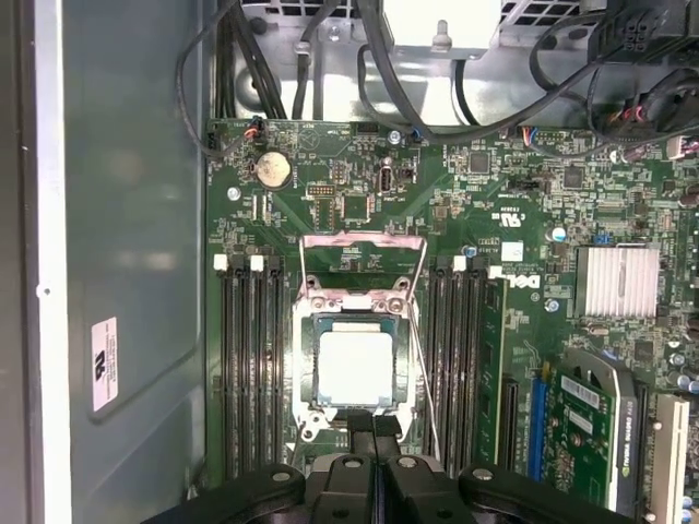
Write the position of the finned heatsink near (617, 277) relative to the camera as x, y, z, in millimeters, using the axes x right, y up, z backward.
[161, -6, -257]

